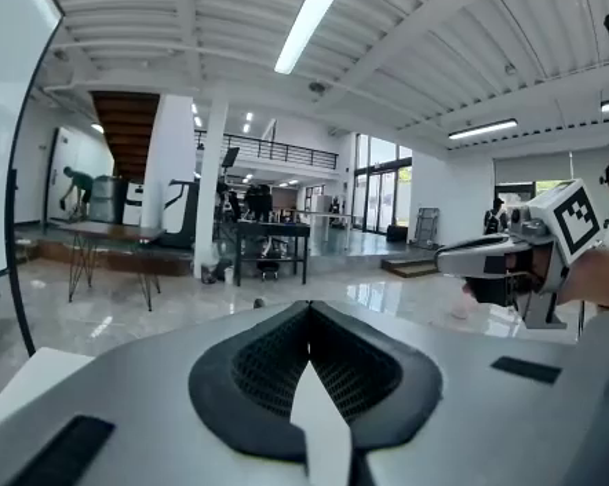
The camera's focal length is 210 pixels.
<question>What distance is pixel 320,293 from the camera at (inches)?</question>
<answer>113.4in</answer>
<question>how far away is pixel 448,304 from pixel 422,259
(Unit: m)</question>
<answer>1.896m</answer>
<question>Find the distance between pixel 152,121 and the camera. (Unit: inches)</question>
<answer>112.4in</answer>
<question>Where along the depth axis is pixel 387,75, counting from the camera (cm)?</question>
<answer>200.0cm</answer>
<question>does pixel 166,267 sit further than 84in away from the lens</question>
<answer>yep</answer>
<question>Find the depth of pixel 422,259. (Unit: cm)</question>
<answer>426.8cm</answer>
